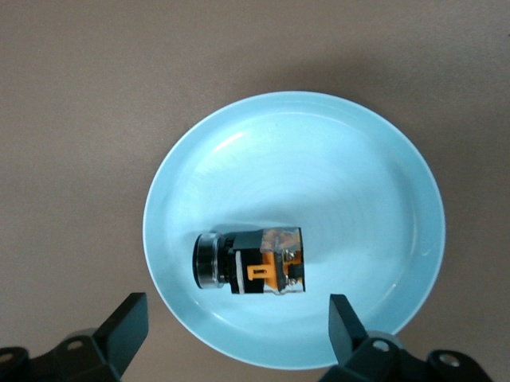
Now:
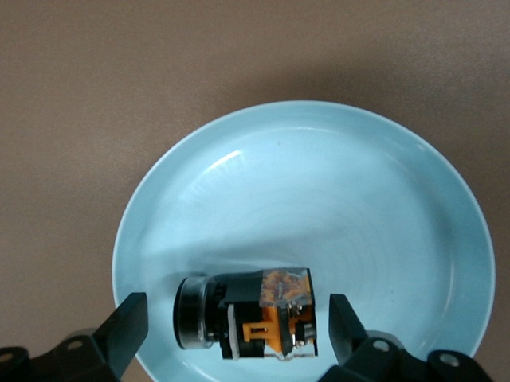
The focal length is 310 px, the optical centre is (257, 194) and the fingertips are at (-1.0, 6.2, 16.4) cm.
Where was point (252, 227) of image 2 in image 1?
[255, 193]
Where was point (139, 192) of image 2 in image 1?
[164, 165]
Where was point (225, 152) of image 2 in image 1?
[233, 133]
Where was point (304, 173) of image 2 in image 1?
[298, 150]
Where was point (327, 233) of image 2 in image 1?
[315, 199]
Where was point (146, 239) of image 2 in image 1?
[168, 203]
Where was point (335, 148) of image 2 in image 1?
[323, 130]
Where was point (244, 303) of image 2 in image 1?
[248, 250]
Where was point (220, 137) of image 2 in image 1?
[228, 120]
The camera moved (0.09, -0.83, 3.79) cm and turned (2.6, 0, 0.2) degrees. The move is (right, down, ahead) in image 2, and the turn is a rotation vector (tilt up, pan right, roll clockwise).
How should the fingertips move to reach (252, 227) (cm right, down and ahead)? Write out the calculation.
Same point in image 1: (255, 193)
Lens distortion: small
With the camera's turn undone = (255, 193) rotated by (-2.6, 0, -0.2) degrees = (255, 207)
Parallax in y = 207 - 227 = -20 px
Pixels from centre = 207 - 194 = 13 px
Depth = (focal length * move down - pixels from centre * move ahead) / parallax = (310 * (-0.83) - 13 * 3.79) / (-20) = (-257.3 - 49.27) / (-20) = -306.57 / (-20) = 15.3 cm
Right of the camera = (x - centre x) * depth / focal length = (252 - 257) * 15.3 / 310 = -0.2 cm
Down from the camera = (y - centre y) * depth / focal length = (227 - 194) * 15.3 / 310 = 1.6 cm
Offset = (right, down, depth) - fingertips = (-0.2, 1.6, 15.3) - (-1.0, 6.2, 16.4) = (0.8, -4.6, -1.1) cm
Between the fingers? no
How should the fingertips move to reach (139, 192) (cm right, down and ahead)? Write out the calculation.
Same point in image 1: (164, 165)
Lens distortion: small
With the camera's turn undone = (164, 165) rotated by (-2.6, 0, -0.2) degrees = (164, 179)
Parallax in x = 164 - 139 = 25 px
Pixels from centre = 164 - 257 = -93 px
Depth = (focal length * move right - pixels from centre * move ahead) / parallax = (310 * 0.09 - (-93) * 3.79) / 25 = (27.9 - (-352.47)) / 25 = 380.37 / 25 = 15.2 cm
Right of the camera = (x - centre x) * depth / focal length = (139 - 257) * 15.2 / 310 = -5.8 cm
Down from the camera = (y - centre y) * depth / focal length = (192 - 194) * 15.2 / 310 = -0.1 cm
Offset = (right, down, depth) - fingertips = (-5.8, -0.1, 15.2) - (-1.0, 6.2, 16.4) = (-4.8, -6.3, -1.2) cm
Between the fingers? no
